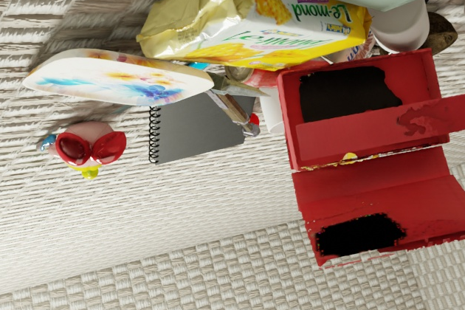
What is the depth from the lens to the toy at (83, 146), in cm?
101.4
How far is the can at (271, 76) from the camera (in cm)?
94.9
